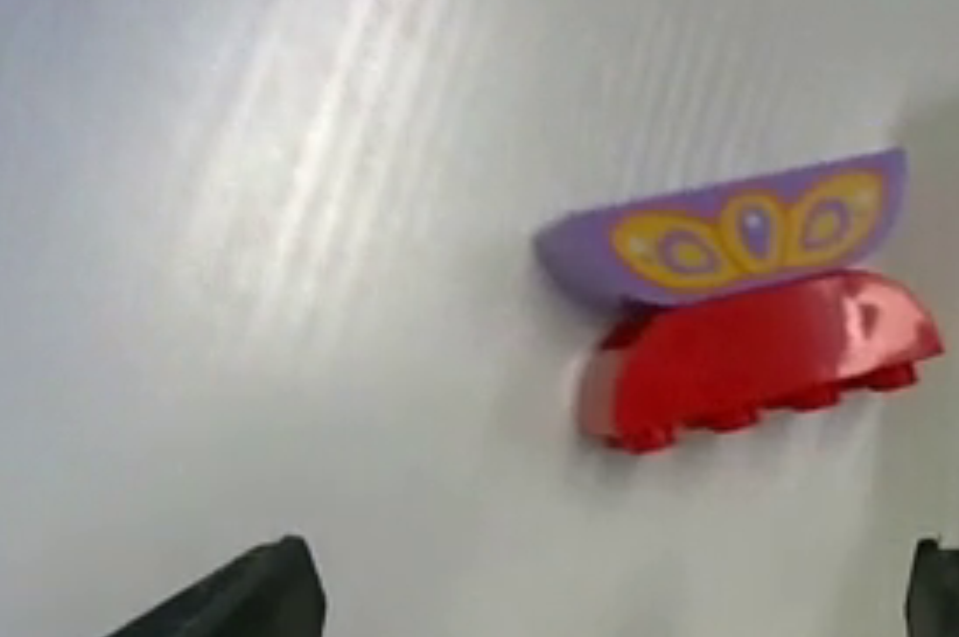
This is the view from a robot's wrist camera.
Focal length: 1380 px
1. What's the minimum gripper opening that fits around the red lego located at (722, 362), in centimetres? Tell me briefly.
2.0 cm wide.
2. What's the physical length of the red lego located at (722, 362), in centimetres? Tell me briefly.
close to 6.5 cm
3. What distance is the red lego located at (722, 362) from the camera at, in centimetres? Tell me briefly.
23.9 cm, roughly.
